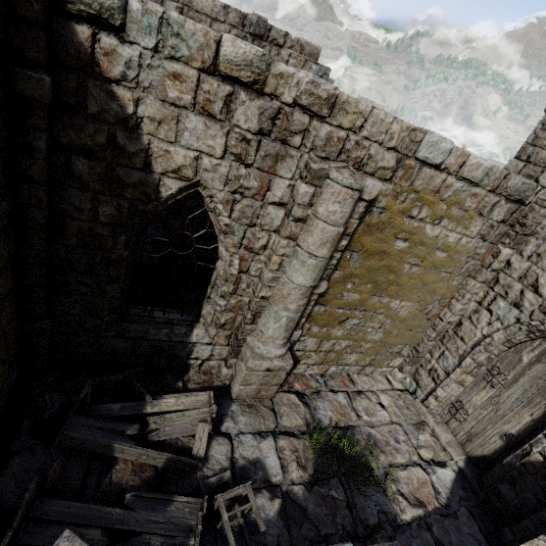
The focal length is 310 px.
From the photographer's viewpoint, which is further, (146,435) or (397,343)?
(397,343)

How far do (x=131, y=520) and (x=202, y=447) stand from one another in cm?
147

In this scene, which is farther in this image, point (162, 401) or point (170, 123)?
point (162, 401)

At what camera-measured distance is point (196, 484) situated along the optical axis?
5175 mm

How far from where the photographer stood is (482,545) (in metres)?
6.16

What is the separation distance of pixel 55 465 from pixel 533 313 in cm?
884

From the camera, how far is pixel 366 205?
535cm

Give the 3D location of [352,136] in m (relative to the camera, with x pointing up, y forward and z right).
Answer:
(2.09, 4.82, 1.22)

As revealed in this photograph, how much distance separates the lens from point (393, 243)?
6.35 metres

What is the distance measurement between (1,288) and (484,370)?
31.5ft

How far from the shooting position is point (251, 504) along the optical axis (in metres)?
4.70

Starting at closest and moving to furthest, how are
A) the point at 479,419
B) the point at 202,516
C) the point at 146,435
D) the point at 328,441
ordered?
the point at 202,516, the point at 146,435, the point at 328,441, the point at 479,419

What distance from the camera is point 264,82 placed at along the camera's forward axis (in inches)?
159

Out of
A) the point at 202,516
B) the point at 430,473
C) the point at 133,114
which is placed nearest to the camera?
the point at 133,114

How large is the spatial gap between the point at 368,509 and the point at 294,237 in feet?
17.1

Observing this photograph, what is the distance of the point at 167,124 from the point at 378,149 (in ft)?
10.6

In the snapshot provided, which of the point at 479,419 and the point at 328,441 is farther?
the point at 479,419

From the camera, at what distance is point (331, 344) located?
7789 mm

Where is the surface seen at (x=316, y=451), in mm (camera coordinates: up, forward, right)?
(-3658, 6476, 886)

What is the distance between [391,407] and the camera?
27.4 feet

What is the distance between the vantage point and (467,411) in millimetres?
7892

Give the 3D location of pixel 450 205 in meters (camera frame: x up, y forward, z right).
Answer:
(1.31, 6.13, 3.45)

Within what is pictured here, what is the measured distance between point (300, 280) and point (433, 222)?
306 cm
